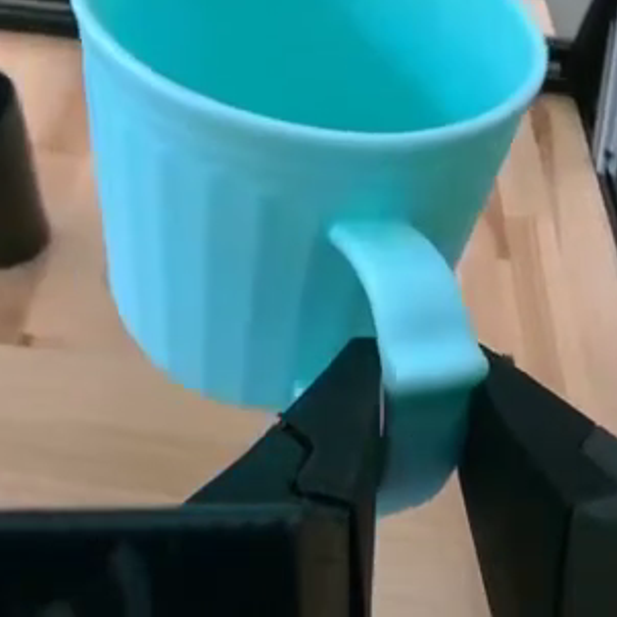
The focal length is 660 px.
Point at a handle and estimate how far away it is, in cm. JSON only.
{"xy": [432, 354], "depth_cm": 8.9}
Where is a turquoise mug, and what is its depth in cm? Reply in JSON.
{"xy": [317, 56], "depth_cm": 16.9}
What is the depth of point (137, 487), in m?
0.25
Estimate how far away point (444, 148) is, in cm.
10.7
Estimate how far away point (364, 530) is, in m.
0.07
